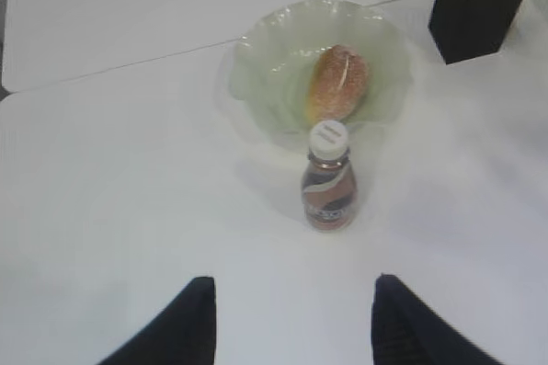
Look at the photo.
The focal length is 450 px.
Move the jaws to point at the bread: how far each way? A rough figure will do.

0.05 m to the right; 0.00 m up

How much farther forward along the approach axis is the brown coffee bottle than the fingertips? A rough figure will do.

0.28 m

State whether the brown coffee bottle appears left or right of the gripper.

Right

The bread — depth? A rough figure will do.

0.52 m

